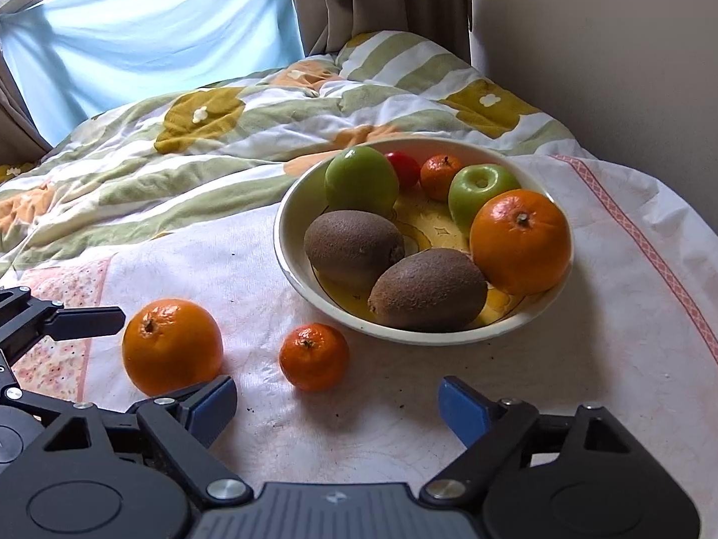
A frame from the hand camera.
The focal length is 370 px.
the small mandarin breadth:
0.037 meters
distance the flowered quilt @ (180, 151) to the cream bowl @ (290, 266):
0.726 meters
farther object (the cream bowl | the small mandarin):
The cream bowl
